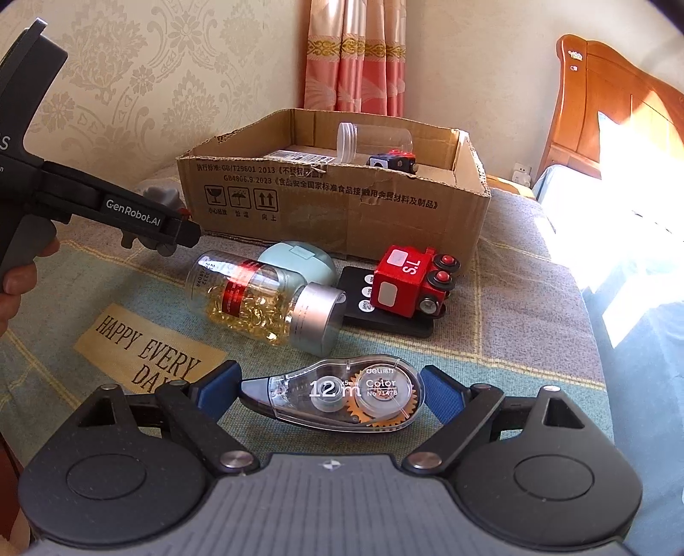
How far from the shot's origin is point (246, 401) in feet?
0.410

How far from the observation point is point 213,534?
3.6cm

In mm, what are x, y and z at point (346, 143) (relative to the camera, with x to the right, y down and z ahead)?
(19, -178, 350)

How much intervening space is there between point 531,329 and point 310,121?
387 millimetres

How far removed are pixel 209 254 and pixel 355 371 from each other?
0.116 m

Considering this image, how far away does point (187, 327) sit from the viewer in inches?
7.92

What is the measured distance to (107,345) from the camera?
184mm

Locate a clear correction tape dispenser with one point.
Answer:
(342, 396)

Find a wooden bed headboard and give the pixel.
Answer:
[606,107]

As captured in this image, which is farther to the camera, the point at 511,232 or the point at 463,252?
the point at 511,232

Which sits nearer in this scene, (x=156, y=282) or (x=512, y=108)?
(x=156, y=282)

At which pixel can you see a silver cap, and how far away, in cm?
[316,318], 16.1 cm

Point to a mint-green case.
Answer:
(299,264)

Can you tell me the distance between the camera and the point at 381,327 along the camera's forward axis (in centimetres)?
20.2

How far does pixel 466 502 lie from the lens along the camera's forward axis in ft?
0.139

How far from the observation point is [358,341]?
19.8 centimetres

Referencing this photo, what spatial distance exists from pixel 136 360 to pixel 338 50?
0.889m

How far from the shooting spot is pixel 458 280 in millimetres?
245

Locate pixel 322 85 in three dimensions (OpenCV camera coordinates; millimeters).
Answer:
(-25, -589, 770)

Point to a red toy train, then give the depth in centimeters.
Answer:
[410, 277], 18.6 centimeters

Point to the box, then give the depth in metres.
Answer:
(342, 201), 0.221 metres

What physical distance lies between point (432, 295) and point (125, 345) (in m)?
0.207

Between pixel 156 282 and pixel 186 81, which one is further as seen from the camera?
pixel 186 81
